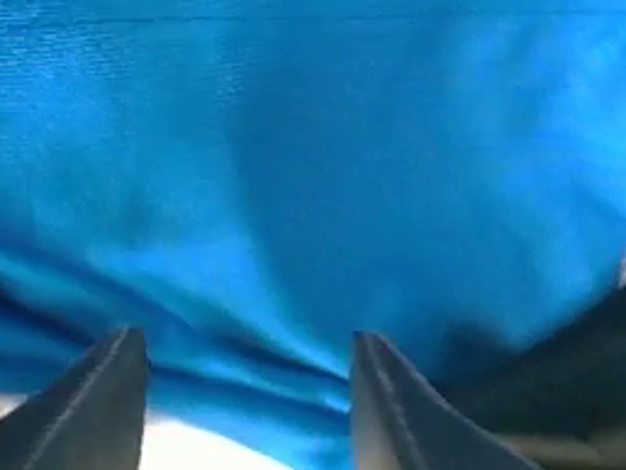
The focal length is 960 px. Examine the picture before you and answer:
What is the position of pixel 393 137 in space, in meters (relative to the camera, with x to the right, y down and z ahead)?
(0.018, -0.022, 0.214)

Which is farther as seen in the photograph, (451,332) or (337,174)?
(451,332)

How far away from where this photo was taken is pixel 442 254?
0.23m

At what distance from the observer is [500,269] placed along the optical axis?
24.4cm

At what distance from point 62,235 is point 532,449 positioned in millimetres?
96

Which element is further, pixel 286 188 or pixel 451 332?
pixel 451 332

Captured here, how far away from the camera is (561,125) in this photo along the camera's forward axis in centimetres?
24.3

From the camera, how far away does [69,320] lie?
0.580 ft

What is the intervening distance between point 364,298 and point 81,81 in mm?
86

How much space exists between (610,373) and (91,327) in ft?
0.31

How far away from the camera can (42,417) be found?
105 mm

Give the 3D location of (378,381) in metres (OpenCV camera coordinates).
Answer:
(0.008, 0.018, 0.118)

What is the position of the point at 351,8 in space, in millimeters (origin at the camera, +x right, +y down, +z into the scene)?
(8, -46, 196)

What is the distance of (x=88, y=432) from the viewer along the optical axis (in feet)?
0.34

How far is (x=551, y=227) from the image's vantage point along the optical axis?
25.2 centimetres

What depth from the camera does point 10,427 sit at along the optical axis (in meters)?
0.10

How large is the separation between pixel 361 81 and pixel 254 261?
4.5cm

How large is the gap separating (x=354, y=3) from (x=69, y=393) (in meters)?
0.11

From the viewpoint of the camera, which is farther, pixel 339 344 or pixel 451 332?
pixel 451 332

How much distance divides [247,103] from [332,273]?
46 millimetres

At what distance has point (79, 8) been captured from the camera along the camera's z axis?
0.16 m
